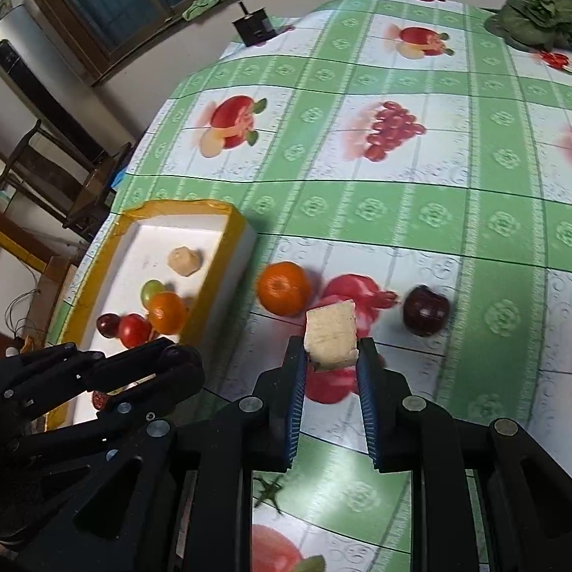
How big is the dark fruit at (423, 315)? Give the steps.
Real span ≈ 2.6 cm
Edge pixels: (413, 333), (436, 293)
Span in pixels = √((436 - 413)² + (333 - 293)²) = 46 px
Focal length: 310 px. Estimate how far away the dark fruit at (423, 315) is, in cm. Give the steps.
Depth = focal length · real span / span in pixels = 310 · 2.6 / 46 = 17.5 cm
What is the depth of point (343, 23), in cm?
34.2
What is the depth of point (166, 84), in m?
1.315
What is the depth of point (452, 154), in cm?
23.2
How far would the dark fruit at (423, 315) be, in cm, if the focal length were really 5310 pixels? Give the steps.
Depth = focal length · real span / span in pixels = 5310 · 2.6 / 46 = 300.1 cm
